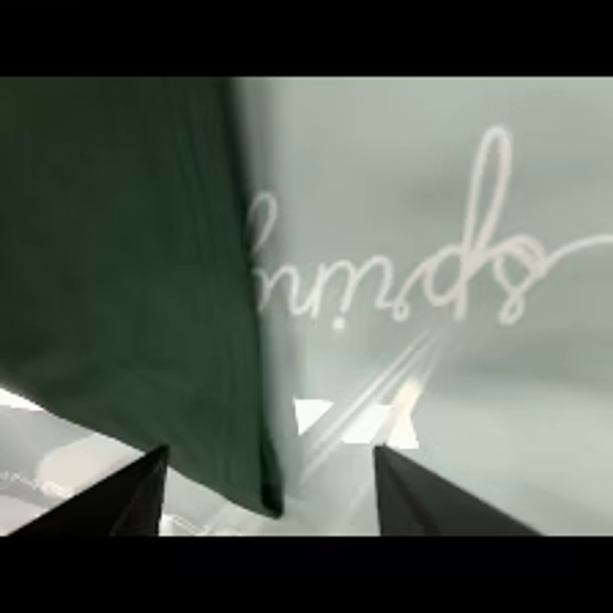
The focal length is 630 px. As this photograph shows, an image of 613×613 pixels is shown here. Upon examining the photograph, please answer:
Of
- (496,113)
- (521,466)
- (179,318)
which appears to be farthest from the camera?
(179,318)

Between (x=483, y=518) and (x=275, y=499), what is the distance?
110 mm

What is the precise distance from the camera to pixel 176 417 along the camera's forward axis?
248 mm

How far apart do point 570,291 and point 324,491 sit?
113 mm

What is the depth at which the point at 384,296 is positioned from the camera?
16.6 cm

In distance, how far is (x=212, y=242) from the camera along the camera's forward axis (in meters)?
0.194

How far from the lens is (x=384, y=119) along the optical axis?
14.4 centimetres

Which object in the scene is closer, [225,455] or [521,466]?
[521,466]

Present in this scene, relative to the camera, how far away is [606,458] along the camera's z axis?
147mm

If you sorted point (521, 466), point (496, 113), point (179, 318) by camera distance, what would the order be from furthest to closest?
point (179, 318)
point (521, 466)
point (496, 113)

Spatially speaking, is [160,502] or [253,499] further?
[253,499]

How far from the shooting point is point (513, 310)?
14.6 cm

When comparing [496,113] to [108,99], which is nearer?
[496,113]

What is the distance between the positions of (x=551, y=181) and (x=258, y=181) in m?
0.076

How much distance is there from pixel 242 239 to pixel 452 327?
2.64 inches

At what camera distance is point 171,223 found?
7.91 inches

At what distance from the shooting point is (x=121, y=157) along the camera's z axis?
0.652 ft

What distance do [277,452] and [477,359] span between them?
9.0 cm

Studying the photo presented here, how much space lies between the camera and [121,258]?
224 mm

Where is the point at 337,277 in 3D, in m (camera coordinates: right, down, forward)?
(0.020, -0.018, 0.172)

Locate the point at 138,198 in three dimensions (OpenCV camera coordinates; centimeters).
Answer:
(-4.2, -4.7, 20.4)

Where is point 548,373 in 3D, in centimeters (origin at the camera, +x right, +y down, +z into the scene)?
(6.6, 0.7, 14.7)

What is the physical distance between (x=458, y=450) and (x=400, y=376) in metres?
0.026
